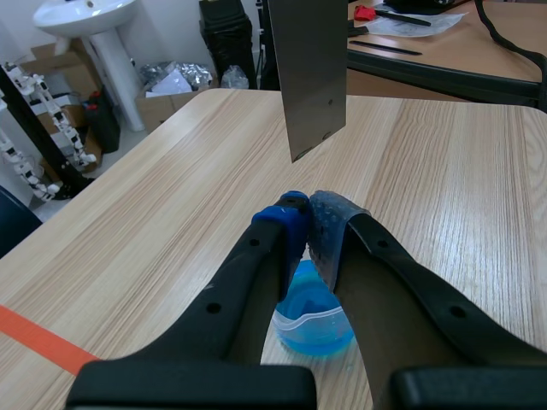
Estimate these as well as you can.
Question: is the plate @ (312, 77) behind the spot at pixel (44, 276) depth-wise
(Y/N)
Answer: N

Question: Is the spot at pixel (202, 327) nearer to the camera than the spot at pixel (285, 252), or the other way round?
Answer: Pretty sure it's the spot at pixel (202, 327).

Question: Camera distance of the spot at pixel (379, 342)?
Answer: Its depth is about 8.5 cm.

Question: What's the depth of the spot at pixel (415, 102) in this frame?
Answer: 55.0 cm.

Question: camera to the spot at pixel (518, 253) distance pls
Answer: That's 31.7 cm.

Question: the camera and the spot at pixel (353, 165) more than 66 cm apart? (Y/N)
Answer: N

